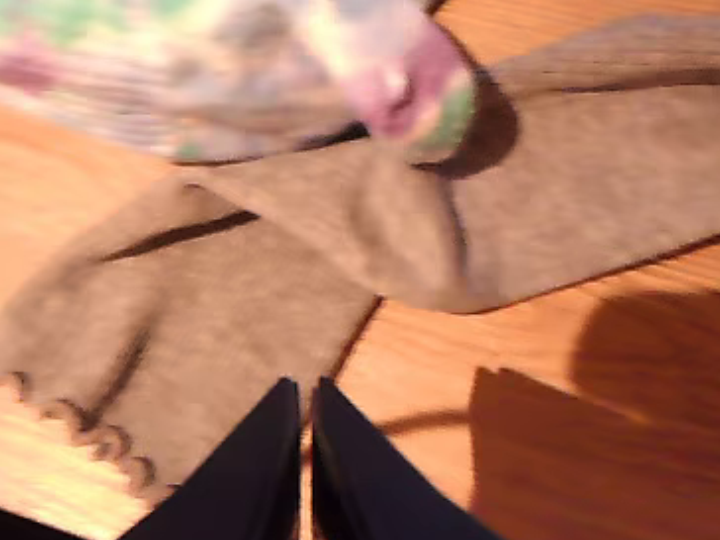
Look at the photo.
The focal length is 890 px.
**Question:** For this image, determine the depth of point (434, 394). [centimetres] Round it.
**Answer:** 23

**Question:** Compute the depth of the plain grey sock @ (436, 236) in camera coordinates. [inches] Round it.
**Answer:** 8

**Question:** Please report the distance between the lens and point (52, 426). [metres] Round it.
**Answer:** 0.23

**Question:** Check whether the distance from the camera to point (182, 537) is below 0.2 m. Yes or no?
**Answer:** yes

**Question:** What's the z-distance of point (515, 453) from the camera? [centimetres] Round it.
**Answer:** 23

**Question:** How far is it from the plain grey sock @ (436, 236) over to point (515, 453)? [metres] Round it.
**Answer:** 0.06

